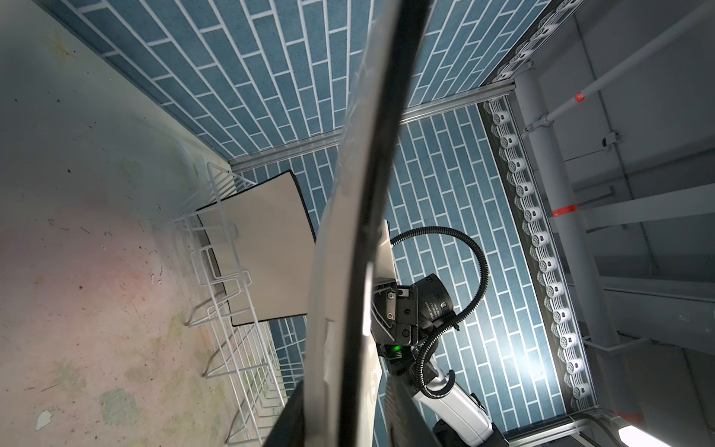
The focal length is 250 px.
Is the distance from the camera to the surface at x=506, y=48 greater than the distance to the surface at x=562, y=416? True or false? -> false
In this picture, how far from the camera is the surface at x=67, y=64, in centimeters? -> 30.2 cm
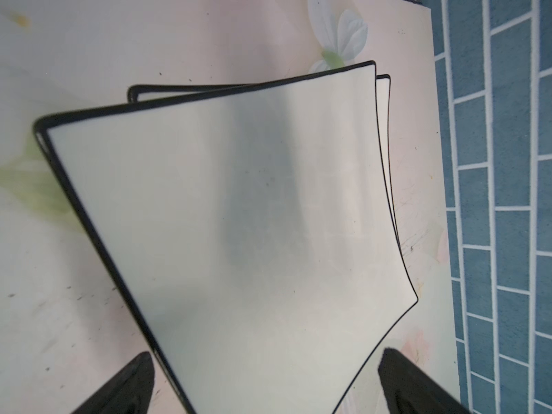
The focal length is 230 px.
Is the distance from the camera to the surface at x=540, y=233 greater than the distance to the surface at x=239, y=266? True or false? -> true
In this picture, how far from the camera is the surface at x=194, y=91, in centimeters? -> 14.1 cm
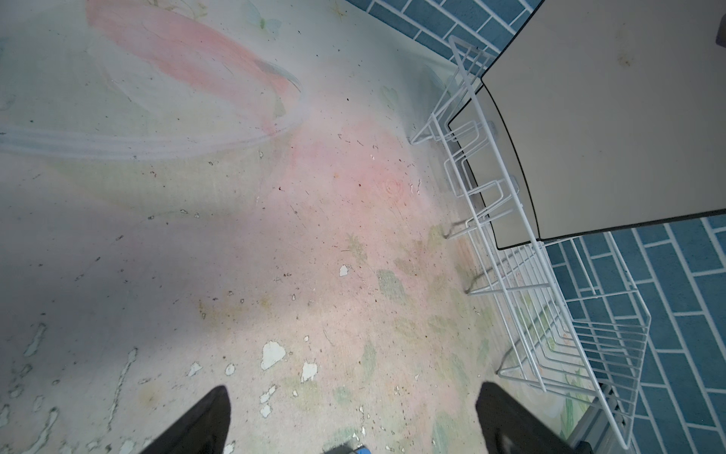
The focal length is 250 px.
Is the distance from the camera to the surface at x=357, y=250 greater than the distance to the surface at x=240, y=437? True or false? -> true
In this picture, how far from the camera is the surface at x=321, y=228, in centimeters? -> 26.7 cm
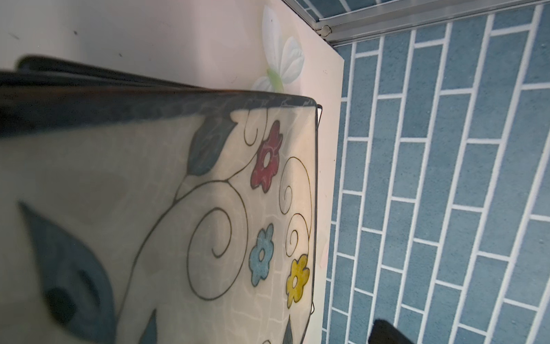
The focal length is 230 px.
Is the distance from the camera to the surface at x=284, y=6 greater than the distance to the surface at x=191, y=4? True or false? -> true
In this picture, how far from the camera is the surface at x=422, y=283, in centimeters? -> 40.5 cm
